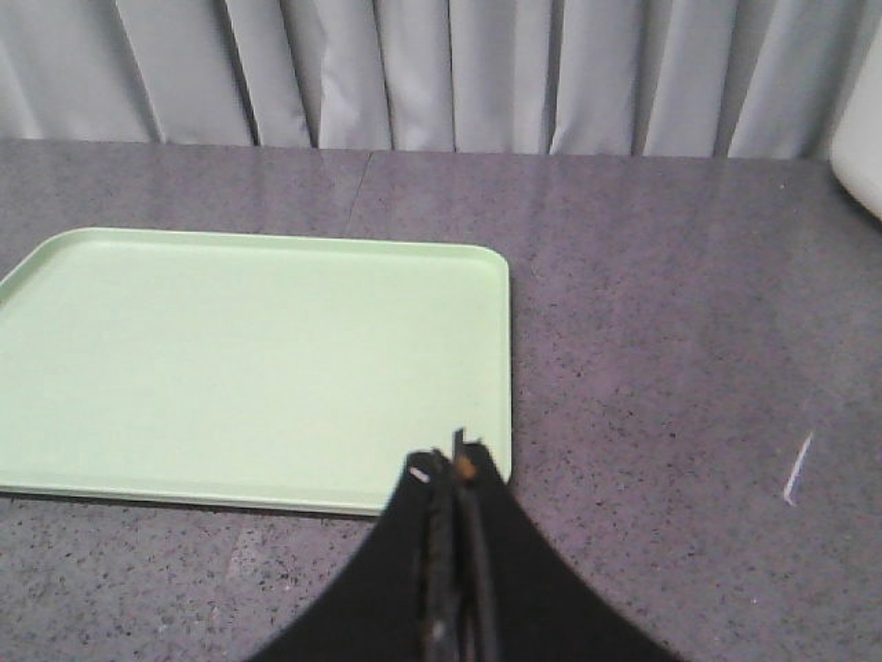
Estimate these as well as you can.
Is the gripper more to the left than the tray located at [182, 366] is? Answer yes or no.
no
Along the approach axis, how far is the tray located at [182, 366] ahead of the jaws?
30.4 centimeters
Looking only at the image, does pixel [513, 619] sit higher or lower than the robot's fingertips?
lower
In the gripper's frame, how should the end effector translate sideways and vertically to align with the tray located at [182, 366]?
left by 17.0 centimeters, down by 11.6 centimeters
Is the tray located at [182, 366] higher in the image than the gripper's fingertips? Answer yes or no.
yes
